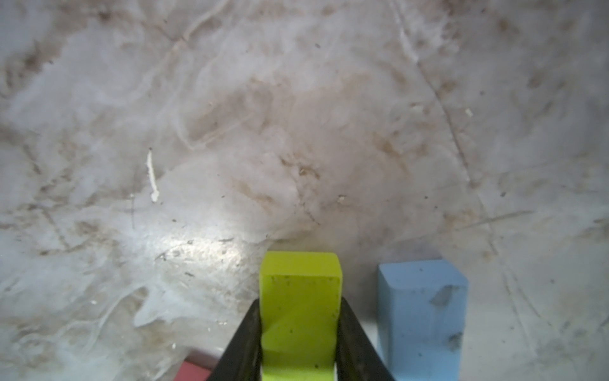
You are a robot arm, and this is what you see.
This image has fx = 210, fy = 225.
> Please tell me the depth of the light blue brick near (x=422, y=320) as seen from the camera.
Roughly 8.1 cm
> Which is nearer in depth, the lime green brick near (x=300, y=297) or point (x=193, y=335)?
The lime green brick near (x=300, y=297)
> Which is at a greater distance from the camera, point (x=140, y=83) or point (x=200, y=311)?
Point (x=200, y=311)
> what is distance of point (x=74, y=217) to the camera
Roughly 8.7 cm
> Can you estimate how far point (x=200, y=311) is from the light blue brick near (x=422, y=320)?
Roughly 9.4 cm
